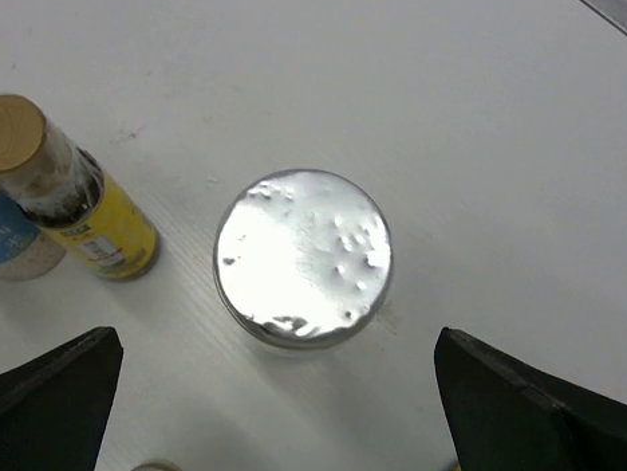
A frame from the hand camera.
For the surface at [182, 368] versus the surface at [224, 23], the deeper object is the surface at [224, 23].
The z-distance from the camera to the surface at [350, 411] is 29.4 cm.
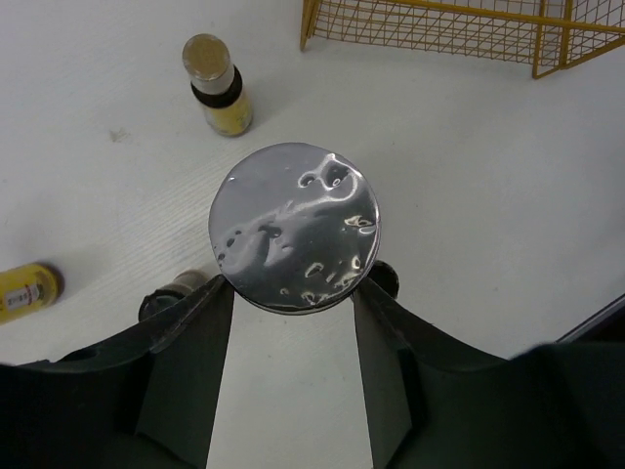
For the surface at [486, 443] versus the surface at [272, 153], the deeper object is the surface at [272, 153].
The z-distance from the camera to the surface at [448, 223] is 40.4 cm.
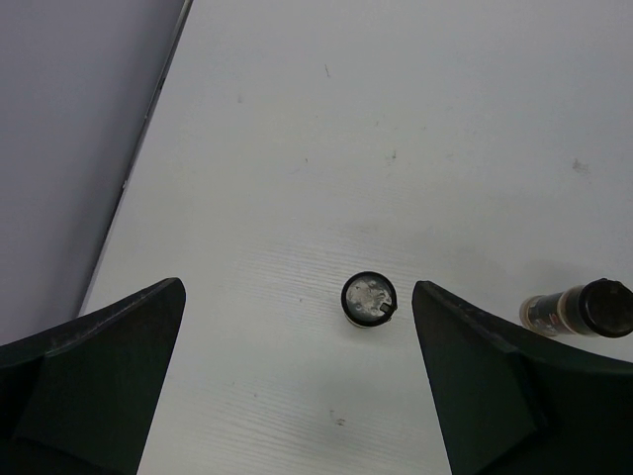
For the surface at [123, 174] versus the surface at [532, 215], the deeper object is the surface at [123, 174].
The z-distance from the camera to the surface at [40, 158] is 37.4 cm.
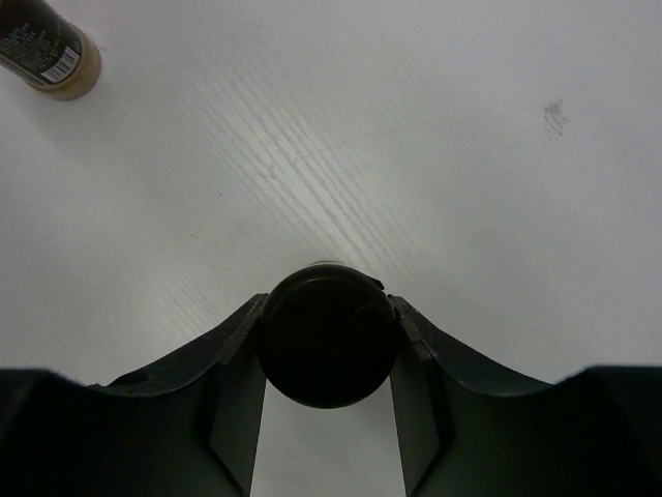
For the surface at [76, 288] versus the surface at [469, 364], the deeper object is the surface at [76, 288].
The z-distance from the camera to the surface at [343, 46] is 22.1 cm.
